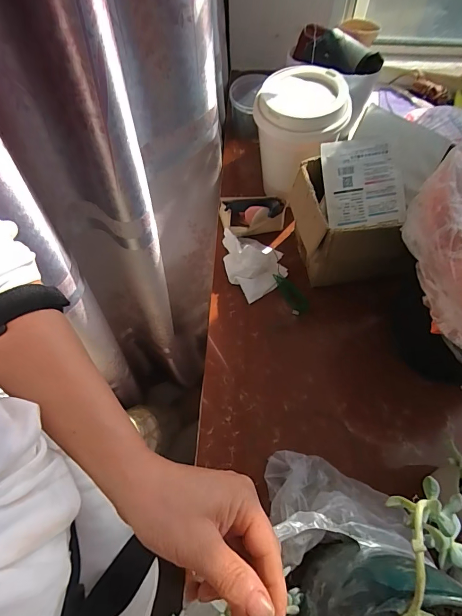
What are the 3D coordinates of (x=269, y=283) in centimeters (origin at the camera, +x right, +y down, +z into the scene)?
(6.6, -4.2, 61.0)

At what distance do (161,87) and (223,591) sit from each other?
23.40 inches

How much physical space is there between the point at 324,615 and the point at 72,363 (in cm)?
25.8

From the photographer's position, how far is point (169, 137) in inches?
22.45

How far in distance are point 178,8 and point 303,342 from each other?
0.484 m

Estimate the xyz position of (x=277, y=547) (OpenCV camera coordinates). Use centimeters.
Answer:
(3.0, 15.6, 23.4)

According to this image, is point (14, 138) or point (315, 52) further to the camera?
point (315, 52)

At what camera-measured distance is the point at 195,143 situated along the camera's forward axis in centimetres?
62.8

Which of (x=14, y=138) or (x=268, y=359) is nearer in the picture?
(x=14, y=138)

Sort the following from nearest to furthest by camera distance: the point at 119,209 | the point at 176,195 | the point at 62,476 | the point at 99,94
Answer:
the point at 62,476 < the point at 99,94 < the point at 119,209 < the point at 176,195

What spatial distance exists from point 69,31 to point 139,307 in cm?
48.2

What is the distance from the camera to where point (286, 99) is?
1.781 feet

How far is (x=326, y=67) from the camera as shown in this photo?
1.813 ft

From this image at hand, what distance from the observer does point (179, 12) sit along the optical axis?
0.465m

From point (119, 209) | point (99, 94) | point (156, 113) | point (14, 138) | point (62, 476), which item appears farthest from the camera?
point (156, 113)

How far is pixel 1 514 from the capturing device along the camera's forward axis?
0.199 meters

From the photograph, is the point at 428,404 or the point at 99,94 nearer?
the point at 99,94

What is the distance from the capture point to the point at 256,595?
0.211 m

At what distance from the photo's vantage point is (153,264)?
60.1 cm

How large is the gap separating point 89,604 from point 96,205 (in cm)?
46.5

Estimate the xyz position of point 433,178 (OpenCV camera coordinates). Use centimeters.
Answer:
(20.2, -12.9, 36.0)

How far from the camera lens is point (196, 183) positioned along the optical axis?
705mm

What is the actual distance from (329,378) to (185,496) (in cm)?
36.0
